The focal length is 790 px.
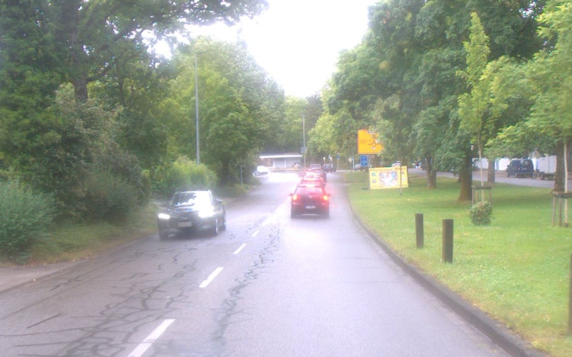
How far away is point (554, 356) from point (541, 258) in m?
8.07

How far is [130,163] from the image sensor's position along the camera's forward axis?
27763 mm

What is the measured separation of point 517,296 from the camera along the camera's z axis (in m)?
9.72

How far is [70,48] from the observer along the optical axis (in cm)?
1990

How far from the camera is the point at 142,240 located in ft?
82.1

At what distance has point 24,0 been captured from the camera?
1780cm

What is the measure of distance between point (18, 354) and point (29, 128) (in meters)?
11.8

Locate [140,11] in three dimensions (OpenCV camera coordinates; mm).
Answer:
(-3395, -3706, 18636)

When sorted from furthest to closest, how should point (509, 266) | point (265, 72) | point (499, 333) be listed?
point (265, 72) > point (509, 266) > point (499, 333)

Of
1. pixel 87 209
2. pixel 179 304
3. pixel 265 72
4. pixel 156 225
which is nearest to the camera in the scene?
pixel 179 304

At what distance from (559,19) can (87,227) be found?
1401cm

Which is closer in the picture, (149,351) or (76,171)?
(149,351)

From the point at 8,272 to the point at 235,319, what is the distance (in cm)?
880

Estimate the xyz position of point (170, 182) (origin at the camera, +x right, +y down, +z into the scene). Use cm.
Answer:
(-593, 21, 4107)

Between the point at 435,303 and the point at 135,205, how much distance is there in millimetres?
23107

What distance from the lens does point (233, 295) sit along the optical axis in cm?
1116

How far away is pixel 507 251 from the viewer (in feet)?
50.9

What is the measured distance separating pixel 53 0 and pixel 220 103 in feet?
116

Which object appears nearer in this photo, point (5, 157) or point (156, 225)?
point (5, 157)

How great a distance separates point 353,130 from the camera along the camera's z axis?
2745 inches

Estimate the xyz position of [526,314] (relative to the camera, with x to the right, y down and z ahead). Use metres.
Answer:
(2.51, 1.35, 8.15)

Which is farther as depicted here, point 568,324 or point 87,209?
point 87,209

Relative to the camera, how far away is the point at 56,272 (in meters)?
16.5
